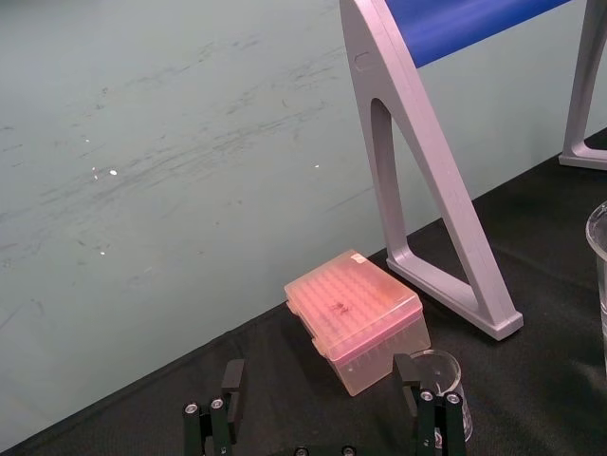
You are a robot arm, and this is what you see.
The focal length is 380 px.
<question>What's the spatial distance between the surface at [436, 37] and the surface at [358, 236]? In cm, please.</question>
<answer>About 51.3 cm.</answer>
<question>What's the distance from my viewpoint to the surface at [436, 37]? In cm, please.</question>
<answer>26.5 cm, roughly.</answer>
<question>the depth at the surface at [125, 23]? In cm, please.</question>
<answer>The camera is 53.8 cm from the surface at [125, 23].</answer>
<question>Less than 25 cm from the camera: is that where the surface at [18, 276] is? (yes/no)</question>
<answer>no</answer>
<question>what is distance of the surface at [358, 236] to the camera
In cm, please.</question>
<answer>Around 75.5 cm.</answer>
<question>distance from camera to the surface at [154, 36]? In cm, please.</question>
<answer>The camera is 55.3 cm from the surface at [154, 36].</answer>
